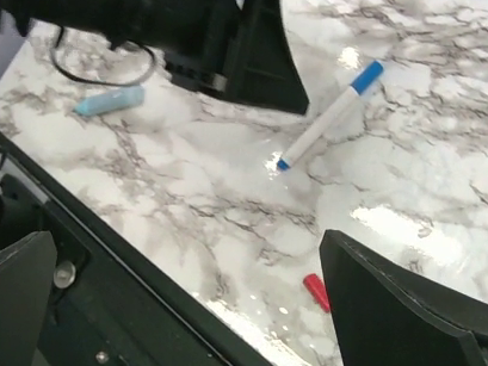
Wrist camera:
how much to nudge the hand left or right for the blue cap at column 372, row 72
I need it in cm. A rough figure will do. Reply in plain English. The arm's lateral step to align the jaws with the blue cap at column 372, row 72 is 15 centimeters right.
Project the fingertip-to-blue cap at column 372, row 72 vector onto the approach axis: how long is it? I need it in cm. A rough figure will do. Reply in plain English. The blue cap at column 372, row 72 lies ahead of the gripper tips, along the gripper axis, by 25 centimeters.
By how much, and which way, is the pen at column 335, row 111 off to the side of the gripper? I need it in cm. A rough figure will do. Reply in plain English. Relative to the jaws, the side-to-side position of the pen at column 335, row 111 is 12 centimeters right.
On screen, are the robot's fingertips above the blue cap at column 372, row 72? No.
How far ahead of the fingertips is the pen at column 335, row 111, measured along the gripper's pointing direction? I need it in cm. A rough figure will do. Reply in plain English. In the gripper's forward direction, the gap from the tips to the pen at column 335, row 111 measures 23 centimeters.
